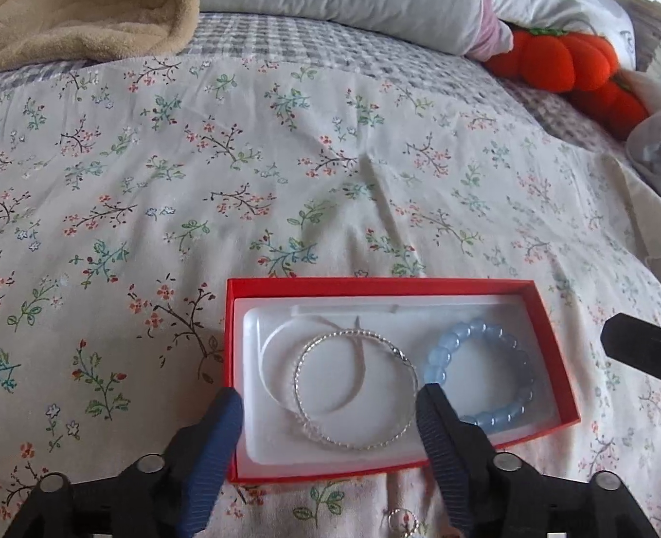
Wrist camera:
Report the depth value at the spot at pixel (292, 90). The spot at pixel (292, 90) sits about 34 cm away.
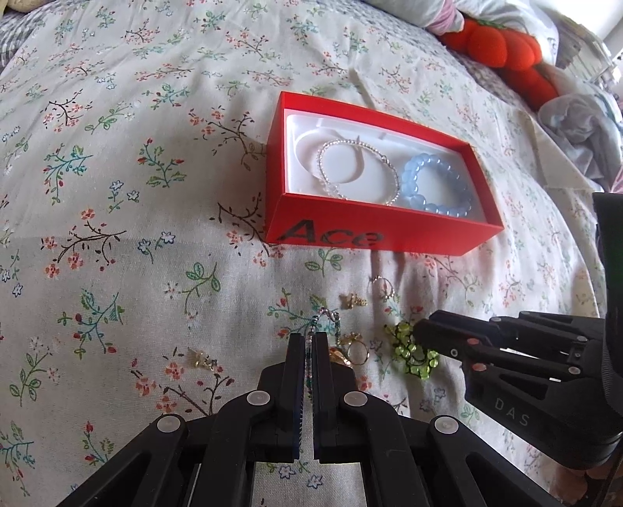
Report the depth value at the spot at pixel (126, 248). The spot at pixel (126, 248) sits about 15 cm away.
